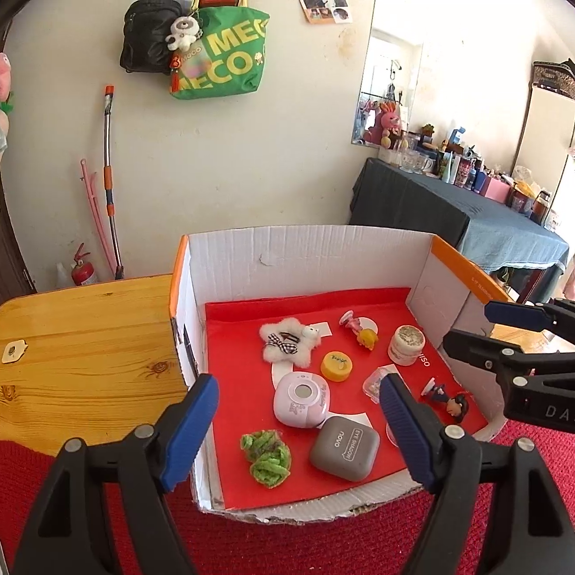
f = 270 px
**The yellow lid near (336,368) — depth, in mm? No need to be exact. Write numbers in words.**
Two hundred fifty-five millimetres

**Does the yellow lid near (336,368) measure less than 50 millimetres from side to side? (Y/N)**
Y

